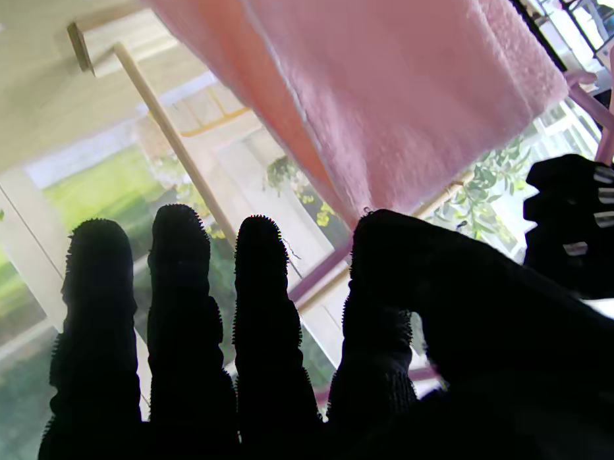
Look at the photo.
Question: Who's farther from the camera here, the spot at pixel (613, 25) or the spot at pixel (29, 199)? Answer in a sentence.
Answer: The spot at pixel (613, 25) is the more distant one.

Question: What's the depth to the spot at pixel (0, 143)? Answer in a sentence.
Answer: Its depth is about 42.5 cm.

Question: The spot at pixel (213, 153) is how far from the camera? Tell me briefly.
Answer: Roughly 62.7 cm from the viewpoint.

Question: How far off is the spot at pixel (147, 64) from whoever took this picture? Answer in a sentence.
Answer: The camera is 46.8 cm from the spot at pixel (147, 64).

Question: Please verify whether the lens is less than 80 cm from the spot at pixel (194, 66). Write 1 for yes and 0 for no.
Answer: 1

Question: Find the depth of the spot at pixel (22, 312). Tell me briefly.
Answer: Approximately 49.0 cm.

Question: Can you measure the spot at pixel (194, 66) to the spot at pixel (29, 199)? Tell me briefly.
Answer: About 32.2 cm, straight-line.

